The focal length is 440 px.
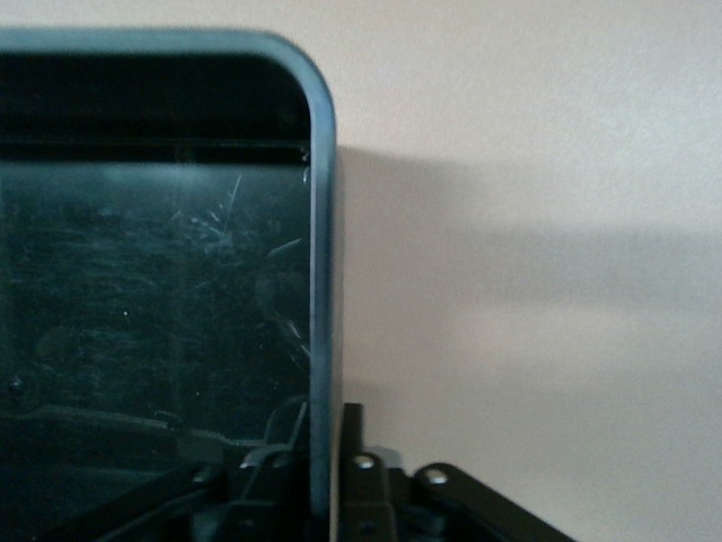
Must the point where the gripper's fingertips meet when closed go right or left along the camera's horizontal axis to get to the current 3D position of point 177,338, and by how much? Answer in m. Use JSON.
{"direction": "left", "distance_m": 0.070}

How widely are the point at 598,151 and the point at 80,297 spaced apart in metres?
0.22

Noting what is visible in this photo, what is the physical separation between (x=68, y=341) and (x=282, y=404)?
9.9 cm

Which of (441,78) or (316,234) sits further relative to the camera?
(441,78)

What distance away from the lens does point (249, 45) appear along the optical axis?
3.19 inches

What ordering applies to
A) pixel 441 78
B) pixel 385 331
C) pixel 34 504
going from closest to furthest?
pixel 441 78 < pixel 385 331 < pixel 34 504

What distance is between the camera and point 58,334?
0.19m

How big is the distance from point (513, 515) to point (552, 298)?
0.10m

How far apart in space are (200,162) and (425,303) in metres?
0.11

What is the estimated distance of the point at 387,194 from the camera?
172 mm

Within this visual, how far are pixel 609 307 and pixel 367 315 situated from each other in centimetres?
9.8

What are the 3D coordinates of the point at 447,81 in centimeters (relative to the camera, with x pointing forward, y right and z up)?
(16.3, 3.1, 7.2)

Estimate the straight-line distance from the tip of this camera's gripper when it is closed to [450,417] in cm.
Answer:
5.5

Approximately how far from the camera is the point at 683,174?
16.4 cm

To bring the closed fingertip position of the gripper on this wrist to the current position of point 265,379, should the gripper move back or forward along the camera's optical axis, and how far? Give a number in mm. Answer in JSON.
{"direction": "forward", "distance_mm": 24}

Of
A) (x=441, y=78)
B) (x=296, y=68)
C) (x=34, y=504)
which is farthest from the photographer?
(x=34, y=504)

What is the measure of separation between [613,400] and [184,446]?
18.8 centimetres

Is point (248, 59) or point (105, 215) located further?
point (105, 215)

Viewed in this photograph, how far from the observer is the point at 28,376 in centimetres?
19.5

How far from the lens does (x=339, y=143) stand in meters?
0.17

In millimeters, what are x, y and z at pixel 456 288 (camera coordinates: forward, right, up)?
(178, 38, -6)

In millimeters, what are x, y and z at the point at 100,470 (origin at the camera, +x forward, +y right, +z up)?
(200, -122, -91)

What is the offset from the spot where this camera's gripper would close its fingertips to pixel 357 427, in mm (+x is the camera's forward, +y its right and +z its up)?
(-24, 9, 10)

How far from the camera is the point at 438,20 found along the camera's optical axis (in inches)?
6.26

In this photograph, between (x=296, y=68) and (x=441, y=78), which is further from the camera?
(x=441, y=78)

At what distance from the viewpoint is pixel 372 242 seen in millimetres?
177

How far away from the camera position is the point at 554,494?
19.3 centimetres
